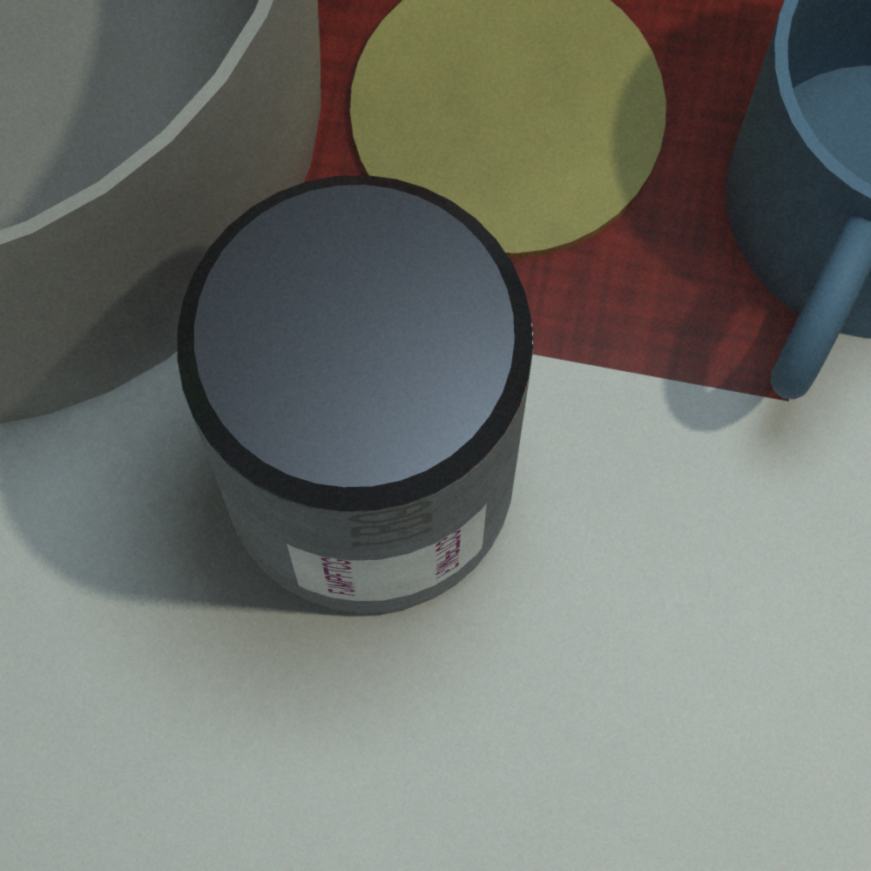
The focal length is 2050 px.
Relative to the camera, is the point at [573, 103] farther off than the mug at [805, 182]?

Yes.

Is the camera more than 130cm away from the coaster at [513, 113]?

No.

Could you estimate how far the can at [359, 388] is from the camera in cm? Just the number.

41.8

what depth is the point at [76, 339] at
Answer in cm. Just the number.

48.8

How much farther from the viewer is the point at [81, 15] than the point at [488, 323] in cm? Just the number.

13.7

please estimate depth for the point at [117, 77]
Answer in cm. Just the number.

55.4

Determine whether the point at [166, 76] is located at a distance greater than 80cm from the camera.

No.

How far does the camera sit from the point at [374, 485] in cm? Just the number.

41.2

